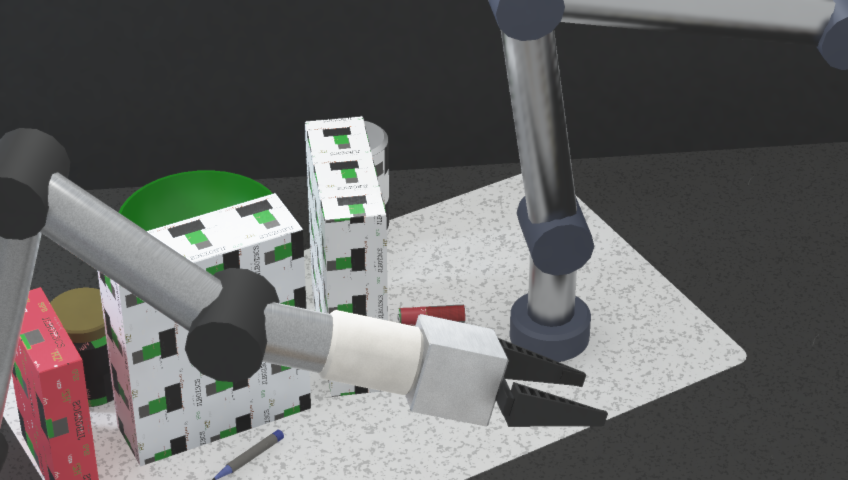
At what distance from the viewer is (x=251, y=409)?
1.846 metres

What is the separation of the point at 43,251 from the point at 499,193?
1.592 feet

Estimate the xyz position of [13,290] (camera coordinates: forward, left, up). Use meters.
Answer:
(1.518, 0.311, -0.038)

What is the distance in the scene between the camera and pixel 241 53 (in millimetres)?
2352

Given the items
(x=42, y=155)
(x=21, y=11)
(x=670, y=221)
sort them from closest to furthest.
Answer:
(x=42, y=155)
(x=670, y=221)
(x=21, y=11)

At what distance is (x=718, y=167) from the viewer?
86.24 inches

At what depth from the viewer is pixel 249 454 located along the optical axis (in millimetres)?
1821

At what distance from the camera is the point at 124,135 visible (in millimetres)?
2405

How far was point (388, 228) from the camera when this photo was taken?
208.6cm

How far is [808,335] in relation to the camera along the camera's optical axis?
6.456 ft

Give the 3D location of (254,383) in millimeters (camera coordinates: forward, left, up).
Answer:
(1829, 155, -131)

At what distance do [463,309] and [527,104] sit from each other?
0.285 metres

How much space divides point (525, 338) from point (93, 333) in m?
0.410

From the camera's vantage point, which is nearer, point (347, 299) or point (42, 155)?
point (42, 155)

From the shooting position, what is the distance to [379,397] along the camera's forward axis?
74.62 inches

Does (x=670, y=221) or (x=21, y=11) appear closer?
(x=670, y=221)

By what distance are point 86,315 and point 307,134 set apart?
26.4 centimetres

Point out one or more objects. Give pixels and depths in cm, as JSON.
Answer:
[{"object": "pen", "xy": [250, 454], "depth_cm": 182.2}, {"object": "battery", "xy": [438, 311], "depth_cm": 196.9}]
